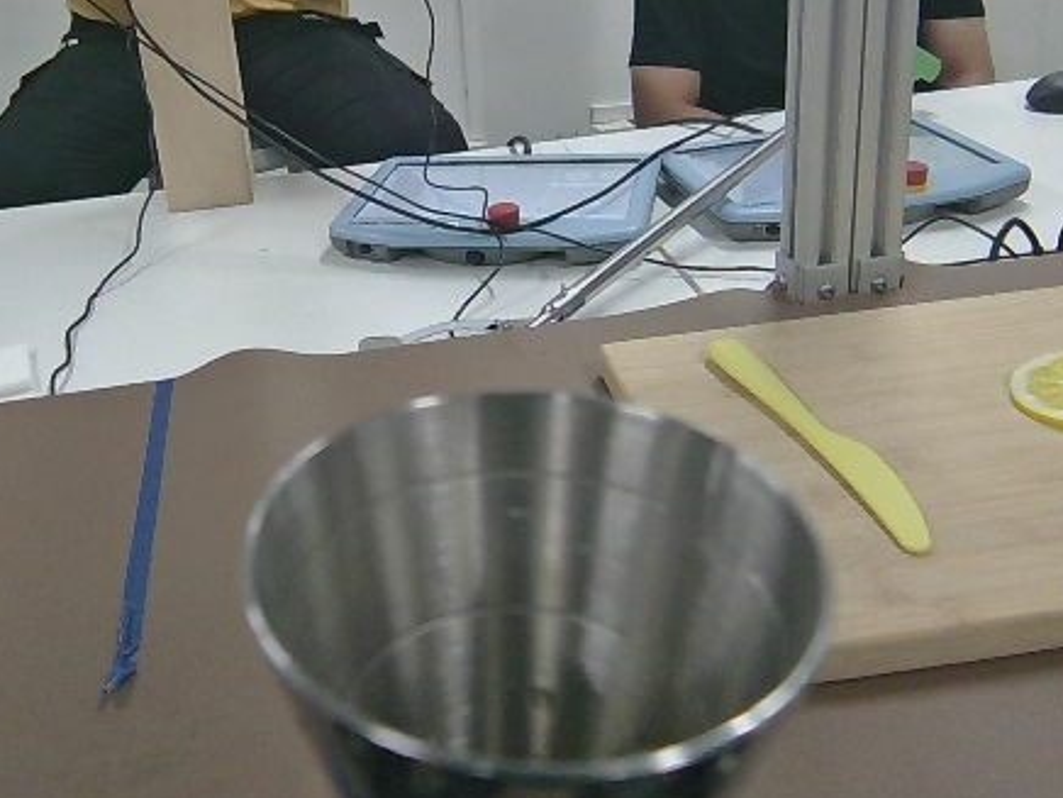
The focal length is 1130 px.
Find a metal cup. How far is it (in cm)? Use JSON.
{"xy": [525, 603], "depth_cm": 20.9}
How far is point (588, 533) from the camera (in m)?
0.20
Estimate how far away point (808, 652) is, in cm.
15.5
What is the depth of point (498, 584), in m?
0.21
